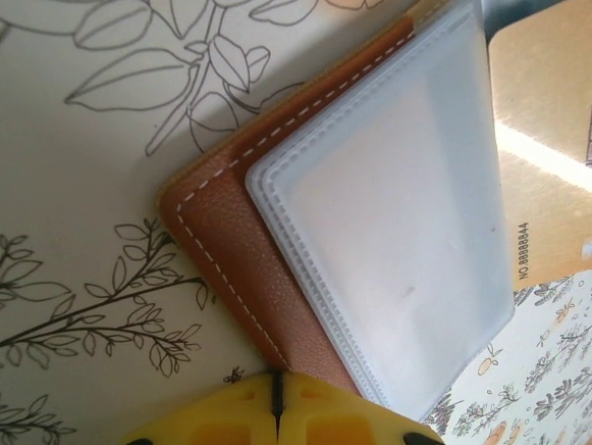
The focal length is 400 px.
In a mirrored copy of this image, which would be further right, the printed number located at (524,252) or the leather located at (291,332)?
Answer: the leather
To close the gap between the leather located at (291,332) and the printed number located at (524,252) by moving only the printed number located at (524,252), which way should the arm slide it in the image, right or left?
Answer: left
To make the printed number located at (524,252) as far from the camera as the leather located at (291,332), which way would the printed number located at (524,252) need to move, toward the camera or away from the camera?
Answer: toward the camera
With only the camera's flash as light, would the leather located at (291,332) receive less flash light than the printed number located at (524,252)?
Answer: no
